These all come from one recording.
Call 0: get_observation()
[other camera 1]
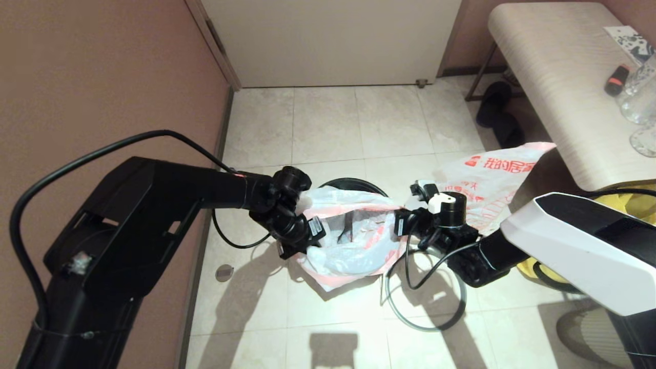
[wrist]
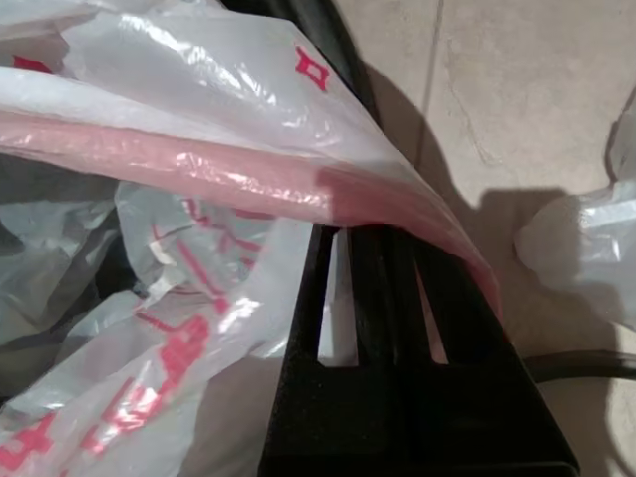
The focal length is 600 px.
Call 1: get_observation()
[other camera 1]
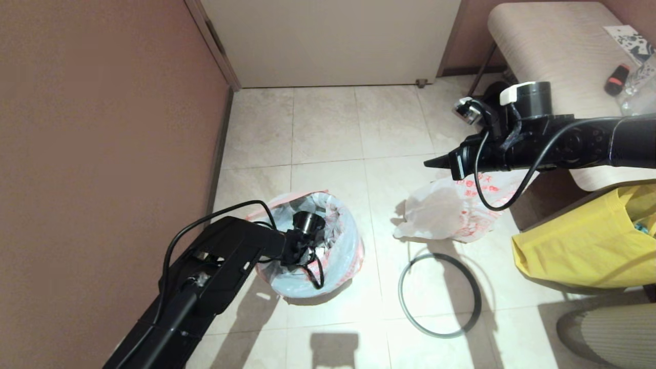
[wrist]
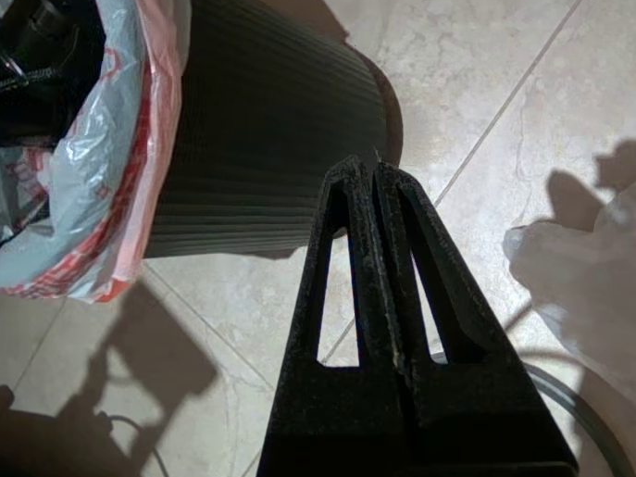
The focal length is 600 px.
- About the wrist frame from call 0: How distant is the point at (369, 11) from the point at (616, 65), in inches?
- That's roughly 6.4 inches.
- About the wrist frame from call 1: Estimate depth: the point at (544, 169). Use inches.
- 19.9 inches, roughly.
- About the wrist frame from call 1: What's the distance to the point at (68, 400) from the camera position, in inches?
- 28.8 inches from the camera.
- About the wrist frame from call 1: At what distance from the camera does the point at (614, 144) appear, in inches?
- Estimated at 19.1 inches.
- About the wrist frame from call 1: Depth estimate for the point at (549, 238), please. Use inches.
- Roughly 18.4 inches.
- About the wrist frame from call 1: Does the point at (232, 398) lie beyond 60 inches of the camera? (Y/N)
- N
